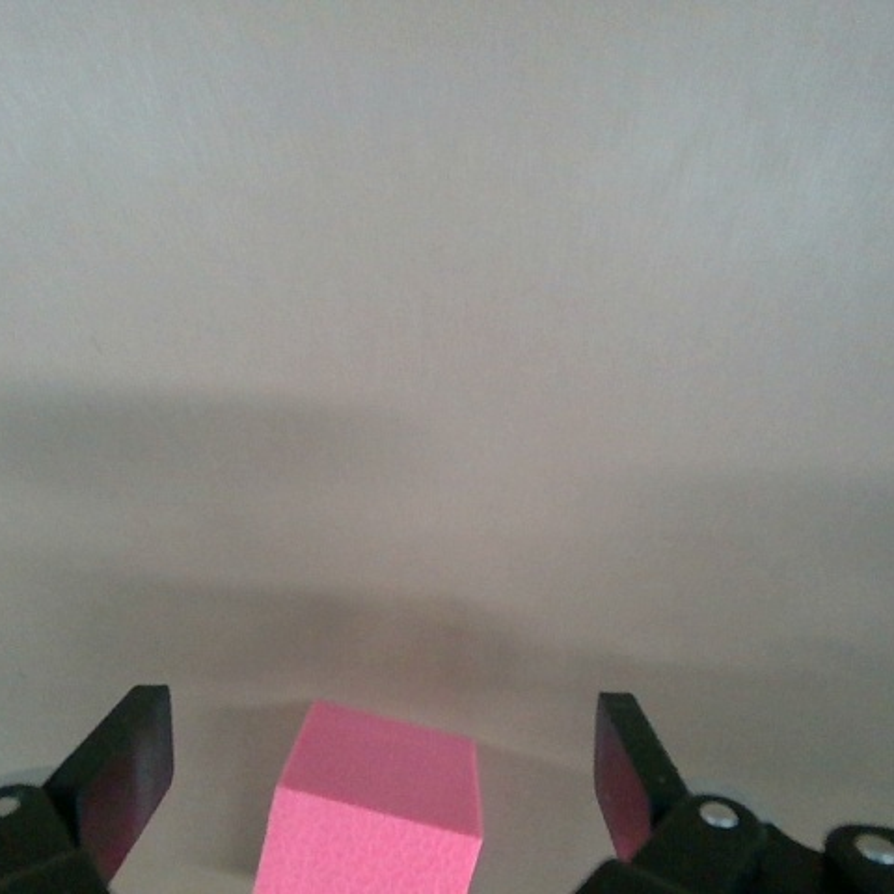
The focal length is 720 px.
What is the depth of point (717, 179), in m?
0.210
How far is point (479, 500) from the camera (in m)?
0.237
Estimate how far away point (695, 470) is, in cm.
23.1
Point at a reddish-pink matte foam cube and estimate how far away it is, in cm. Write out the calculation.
Pixel: (377, 809)
Opposite edges: (277, 795), (481, 835)
Apparent size = sqrt((481 - 277)^2 + (835 - 795)^2) = 208 px
True size ≈ 5.8 cm
Depth = focal length * true size / apparent size = 720 * 5.8 / 208 = 20.1 cm
